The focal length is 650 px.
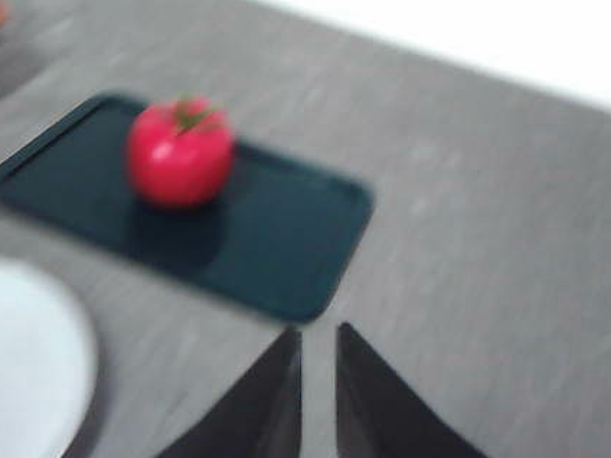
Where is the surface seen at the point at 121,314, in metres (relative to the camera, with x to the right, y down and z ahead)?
(-0.117, 0.054, 0.420)

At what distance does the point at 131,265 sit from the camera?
45.0 cm

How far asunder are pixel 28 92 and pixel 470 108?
0.43 meters

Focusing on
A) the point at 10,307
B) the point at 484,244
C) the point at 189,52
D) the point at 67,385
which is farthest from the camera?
the point at 189,52

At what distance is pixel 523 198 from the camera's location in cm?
57.7

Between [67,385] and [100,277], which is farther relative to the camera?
[100,277]

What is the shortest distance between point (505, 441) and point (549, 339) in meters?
0.10

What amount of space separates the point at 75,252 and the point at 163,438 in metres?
0.15

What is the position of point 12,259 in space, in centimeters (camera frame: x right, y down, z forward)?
(-19.5, 2.0, 43.9)

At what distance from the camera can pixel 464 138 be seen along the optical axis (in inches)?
24.91

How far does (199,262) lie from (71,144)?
164 millimetres

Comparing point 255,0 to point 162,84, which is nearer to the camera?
point 162,84

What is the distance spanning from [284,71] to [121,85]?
166mm

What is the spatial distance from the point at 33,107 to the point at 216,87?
16.6 centimetres

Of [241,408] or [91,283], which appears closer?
[241,408]

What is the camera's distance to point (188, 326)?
42.2cm

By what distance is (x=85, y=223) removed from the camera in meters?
0.47

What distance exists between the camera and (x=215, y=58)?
668 mm

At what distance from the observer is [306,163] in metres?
0.55

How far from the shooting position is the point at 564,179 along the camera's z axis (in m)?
0.61

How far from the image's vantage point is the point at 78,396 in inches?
14.27

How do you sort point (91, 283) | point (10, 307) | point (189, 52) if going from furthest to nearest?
point (189, 52), point (91, 283), point (10, 307)

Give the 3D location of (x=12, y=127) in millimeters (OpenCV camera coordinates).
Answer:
(-241, -84, 536)
